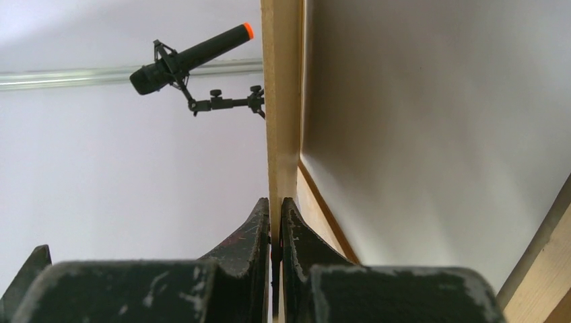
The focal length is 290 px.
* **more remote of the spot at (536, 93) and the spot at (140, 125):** spot at (140, 125)
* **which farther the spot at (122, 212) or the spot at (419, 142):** spot at (122, 212)
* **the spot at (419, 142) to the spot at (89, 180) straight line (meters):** 0.721
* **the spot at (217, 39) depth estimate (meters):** 0.547
